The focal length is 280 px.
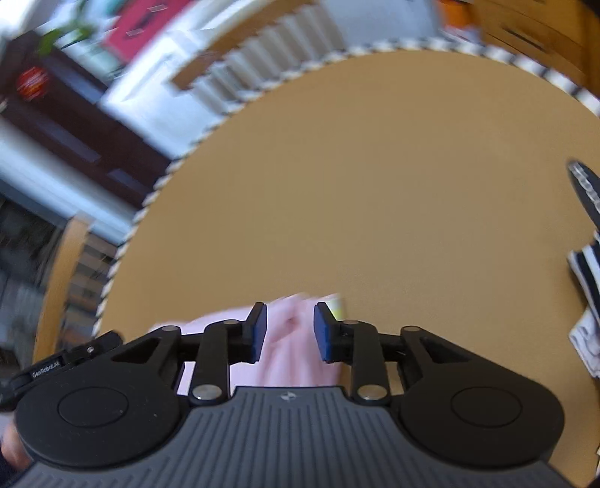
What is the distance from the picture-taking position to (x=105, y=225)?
6.211ft

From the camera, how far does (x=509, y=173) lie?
0.500ft

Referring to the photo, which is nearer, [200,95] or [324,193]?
[324,193]

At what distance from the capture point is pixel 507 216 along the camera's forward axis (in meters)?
0.14

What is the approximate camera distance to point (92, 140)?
1.49 metres

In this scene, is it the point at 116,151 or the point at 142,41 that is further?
the point at 116,151

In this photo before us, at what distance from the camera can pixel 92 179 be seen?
1738 mm

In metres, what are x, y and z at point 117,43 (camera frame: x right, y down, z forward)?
(-0.702, -0.819, 0.747)

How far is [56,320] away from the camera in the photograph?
519mm

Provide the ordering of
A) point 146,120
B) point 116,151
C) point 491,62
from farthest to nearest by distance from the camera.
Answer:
point 116,151
point 146,120
point 491,62

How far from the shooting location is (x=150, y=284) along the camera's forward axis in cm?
34.8

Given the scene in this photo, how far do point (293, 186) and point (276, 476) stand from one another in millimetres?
260

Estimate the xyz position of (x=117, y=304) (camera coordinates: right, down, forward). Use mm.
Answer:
(-286, 100, 394)

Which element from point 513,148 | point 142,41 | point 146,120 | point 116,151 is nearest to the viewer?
point 513,148

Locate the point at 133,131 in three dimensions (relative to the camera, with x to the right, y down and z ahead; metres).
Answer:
(-1.021, -0.744, 1.514)

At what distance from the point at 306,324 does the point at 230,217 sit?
0.563 feet

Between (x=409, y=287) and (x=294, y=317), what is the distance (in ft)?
0.27

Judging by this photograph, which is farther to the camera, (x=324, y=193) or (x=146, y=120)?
(x=146, y=120)

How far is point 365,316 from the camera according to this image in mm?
177

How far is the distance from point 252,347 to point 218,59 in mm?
717

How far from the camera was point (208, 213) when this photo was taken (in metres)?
0.34

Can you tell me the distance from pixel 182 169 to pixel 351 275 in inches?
15.73

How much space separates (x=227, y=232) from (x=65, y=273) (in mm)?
585
